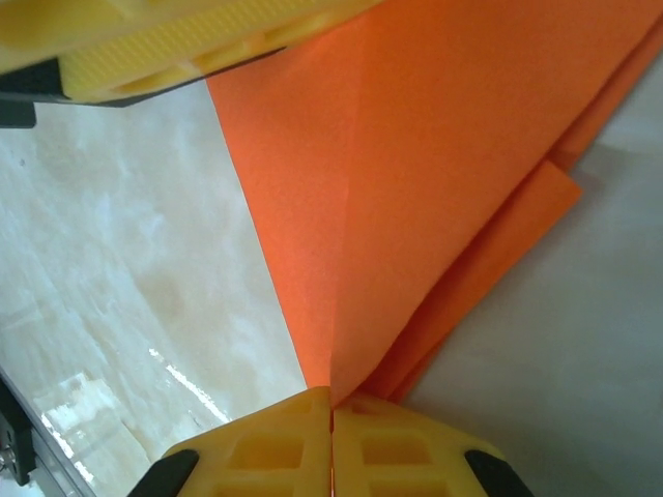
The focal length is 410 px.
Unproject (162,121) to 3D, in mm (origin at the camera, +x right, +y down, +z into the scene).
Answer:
(-46, -36, 110)

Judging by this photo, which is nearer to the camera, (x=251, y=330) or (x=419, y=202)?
(x=419, y=202)

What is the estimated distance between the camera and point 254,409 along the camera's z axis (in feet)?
0.382

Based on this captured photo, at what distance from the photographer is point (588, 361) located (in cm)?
6.2

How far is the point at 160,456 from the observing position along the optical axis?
16.3 cm

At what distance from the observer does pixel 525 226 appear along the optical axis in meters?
0.062

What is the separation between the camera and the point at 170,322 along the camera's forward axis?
132 millimetres

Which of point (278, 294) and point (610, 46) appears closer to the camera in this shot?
point (610, 46)

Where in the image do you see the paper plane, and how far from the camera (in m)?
[435, 155], 0.067 m

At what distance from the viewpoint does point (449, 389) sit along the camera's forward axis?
77 mm

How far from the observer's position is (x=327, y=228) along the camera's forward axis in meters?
0.083

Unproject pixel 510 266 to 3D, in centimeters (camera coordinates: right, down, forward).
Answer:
(2.8, 0.2, 6.5)

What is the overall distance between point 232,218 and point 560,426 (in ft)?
0.266

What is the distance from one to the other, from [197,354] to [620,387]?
10.9 cm

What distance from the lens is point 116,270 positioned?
0.146 meters

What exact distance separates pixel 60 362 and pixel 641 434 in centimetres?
23.9

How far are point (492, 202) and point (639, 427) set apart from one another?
0.040 metres

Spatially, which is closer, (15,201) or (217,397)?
(217,397)
